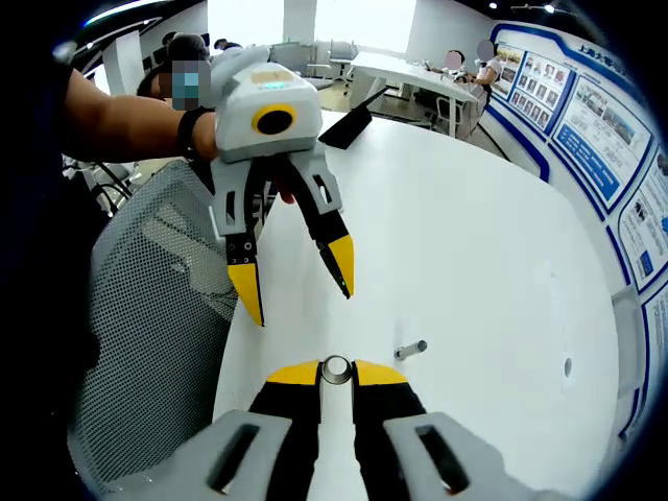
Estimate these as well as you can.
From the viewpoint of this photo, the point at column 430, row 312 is 25.9 centimeters away.
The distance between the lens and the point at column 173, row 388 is 16.1 centimeters.
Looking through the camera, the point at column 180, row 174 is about 17.9 centimeters away.
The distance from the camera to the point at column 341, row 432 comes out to 17.8 centimeters.
